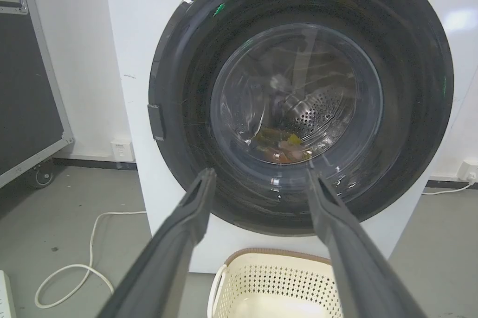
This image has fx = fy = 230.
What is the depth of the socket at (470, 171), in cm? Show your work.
Physical span ≈ 11.4 cm
Opposite edges: (466, 181), (476, 159)
Span in pixels = √((476 − 466)² + (181 − 159)²) = 24 px
Distance from the camera = focal length × physical span / span in pixels = 230 × 11.4 / 24 = 109.2 cm
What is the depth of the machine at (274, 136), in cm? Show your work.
Physical span ≈ 55.0 cm
Opposite edges: (132, 136), (445, 136)
Span in pixels = 445 − 132 = 313 px
Distance from the camera = focal length × physical span / span in pixels = 230 × 55.0 / 313 = 40.4 cm
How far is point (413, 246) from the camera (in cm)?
78.9
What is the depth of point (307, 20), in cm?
33.5
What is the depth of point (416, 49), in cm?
32.4
